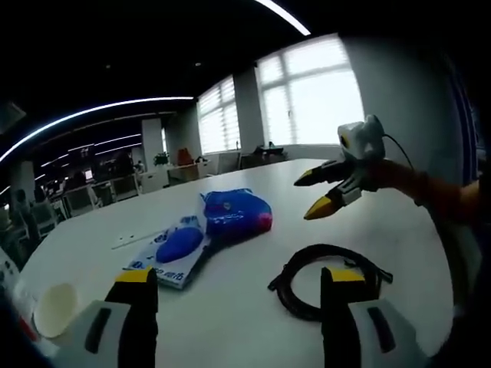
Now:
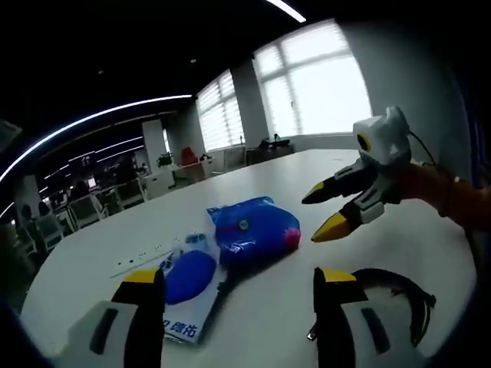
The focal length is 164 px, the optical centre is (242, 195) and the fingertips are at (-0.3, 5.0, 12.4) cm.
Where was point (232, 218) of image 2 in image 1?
[218, 200]
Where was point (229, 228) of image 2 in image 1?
[215, 207]
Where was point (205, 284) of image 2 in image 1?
[193, 248]
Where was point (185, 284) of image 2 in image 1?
[176, 249]
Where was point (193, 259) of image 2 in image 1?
[185, 233]
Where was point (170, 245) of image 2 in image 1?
[166, 226]
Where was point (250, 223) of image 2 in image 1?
[232, 205]
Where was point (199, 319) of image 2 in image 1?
[186, 269]
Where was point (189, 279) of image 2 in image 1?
[180, 246]
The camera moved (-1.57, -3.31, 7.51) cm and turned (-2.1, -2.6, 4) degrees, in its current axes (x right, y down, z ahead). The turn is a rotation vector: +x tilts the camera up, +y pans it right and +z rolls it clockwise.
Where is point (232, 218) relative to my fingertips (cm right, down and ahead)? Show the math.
Same point in image 1: (218, 200)
Lens distortion: small
Without the rotation = (218, 200) rotated by (2.1, 2.6, -4) degrees = (226, 195)
Parallax in y = 195 - 218 = -23 px
Pixels from centre = 195 - 195 = 0 px
Depth = (focal length × move down - pixels from centre × move ahead) / parallax = (164 × (-3.31) - 0 × 7.51) / (-23) = (-542.84 - 0) / (-23) = -542.84 / (-23) = 23.6 cm
Right of the camera = (x - centre x) × depth / focal length = (232 - 242) × 23.6 / 164 = -1.4 cm
Down from the camera = (y - centre y) × depth / focal length = (218 - 195) × 23.6 / 164 = 3.3 cm
From the fingertips = (right, down, depth) - fingertips = (-1.4, 3.3, 23.6) - (-0.3, 5.0, 12.4) = (-1.1, -1.7, 11.2) cm
Between the fingers? no
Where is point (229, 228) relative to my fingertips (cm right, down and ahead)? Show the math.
Same point in image 1: (215, 207)
Lens distortion: small
Without the rotation = (215, 207) rotated by (2.1, 2.6, -4) degrees = (223, 202)
Parallax in y = 202 - 228 = -26 px
Pixels from centre = 202 - 195 = 7 px
Depth = (focal length × move down - pixels from centre × move ahead) / parallax = (164 × (-3.31) - 7 × 7.51) / (-26) = (-542.84 - 52.57) / (-26) = -595.41 / (-26) = 22.9 cm
Right of the camera = (x - centre x) × depth / focal length = (229 - 242) × 22.9 / 164 = -1.8 cm
Down from the camera = (y - centre y) × depth / focal length = (228 - 195) × 22.9 / 164 = 4.6 cm
From the fingertips = (right, down, depth) - fingertips = (-1.8, 4.6, 22.9) - (-0.3, 5.0, 12.4) = (-1.5, -0.4, 10.5) cm
Between the fingers? no
